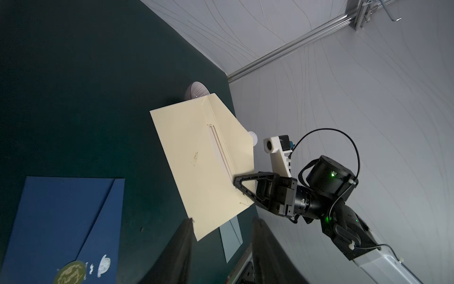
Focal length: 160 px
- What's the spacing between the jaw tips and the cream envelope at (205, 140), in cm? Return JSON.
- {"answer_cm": 20}
